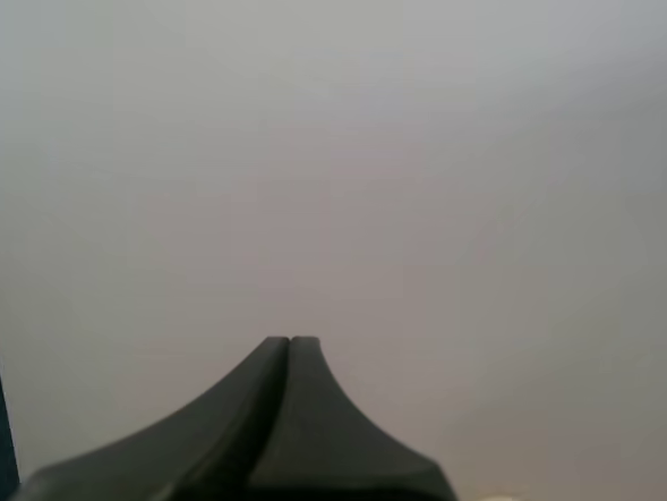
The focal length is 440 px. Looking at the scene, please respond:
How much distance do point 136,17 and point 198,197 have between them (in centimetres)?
17.9

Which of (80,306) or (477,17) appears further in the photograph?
(80,306)

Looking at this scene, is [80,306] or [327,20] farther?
[80,306]

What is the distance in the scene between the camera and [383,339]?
17.61 inches

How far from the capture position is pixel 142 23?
0.416m

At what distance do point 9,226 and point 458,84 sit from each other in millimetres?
477

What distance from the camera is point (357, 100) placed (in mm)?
410

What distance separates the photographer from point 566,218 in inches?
15.79

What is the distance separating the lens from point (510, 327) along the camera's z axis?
426 mm

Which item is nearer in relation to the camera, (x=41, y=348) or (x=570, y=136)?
(x=570, y=136)

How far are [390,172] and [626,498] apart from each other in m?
0.402

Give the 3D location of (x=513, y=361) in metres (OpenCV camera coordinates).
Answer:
(0.177, 0.109, 0.431)

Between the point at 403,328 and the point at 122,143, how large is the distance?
337 millimetres

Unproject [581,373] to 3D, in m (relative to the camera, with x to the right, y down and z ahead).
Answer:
(0.241, 0.120, 0.423)

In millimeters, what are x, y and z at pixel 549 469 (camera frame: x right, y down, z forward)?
(220, 223, 444)

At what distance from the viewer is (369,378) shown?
0.456 meters

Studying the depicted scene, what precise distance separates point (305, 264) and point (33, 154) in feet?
0.974

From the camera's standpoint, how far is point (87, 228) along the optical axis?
1.532 feet

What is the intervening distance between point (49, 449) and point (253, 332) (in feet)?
0.992

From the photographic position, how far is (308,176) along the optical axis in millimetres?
430

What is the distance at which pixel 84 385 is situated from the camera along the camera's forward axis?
505 mm
